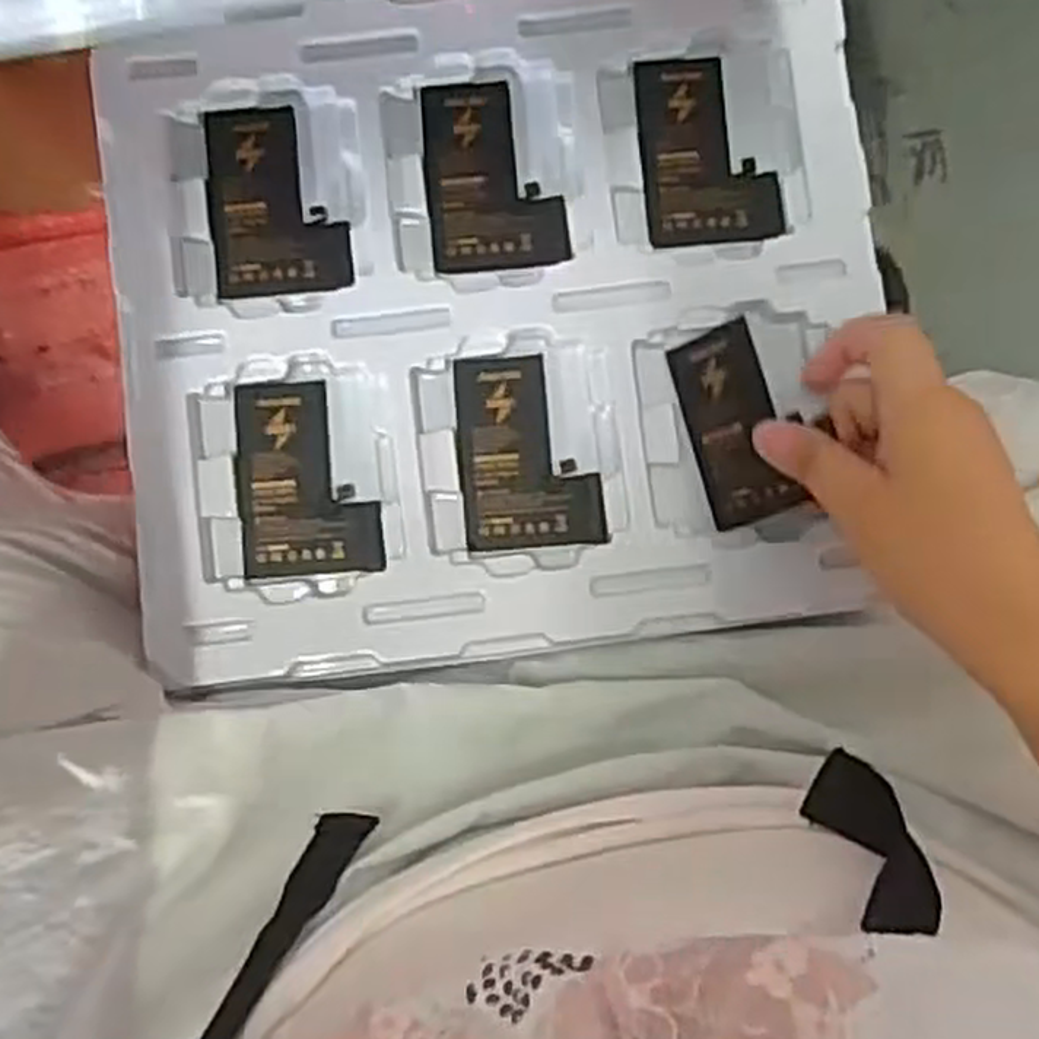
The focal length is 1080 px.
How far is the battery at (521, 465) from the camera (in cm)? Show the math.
Opposite edges: (530, 355), (530, 549)
Real size: about 8.1 cm
Size in the image = 549 - 355 = 194 px
Depth = focal length * real size / size in the image = 1080 * 8.1 / 194 = 45.1 cm
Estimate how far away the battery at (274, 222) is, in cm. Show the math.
Opposite edges: (280, 106), (280, 295)
Real size: about 8.0 cm
Size in the image = 295 - 106 = 189 px
Depth = focal length * real size / size in the image = 1080 * 8.0 / 189 = 45.7 cm
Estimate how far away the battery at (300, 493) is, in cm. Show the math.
Opposite edges: (308, 381), (308, 576)
Real size: about 8.1 cm
Size in the image = 576 - 381 = 195 px
Depth = focal length * real size / size in the image = 1080 * 8.1 / 195 = 44.9 cm
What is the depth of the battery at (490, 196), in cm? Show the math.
Opposite edges: (500, 80), (500, 271)
Real size: about 8.2 cm
Size in the image = 271 - 80 = 191 px
Depth = focal length * real size / size in the image = 1080 * 8.2 / 191 = 46.4 cm
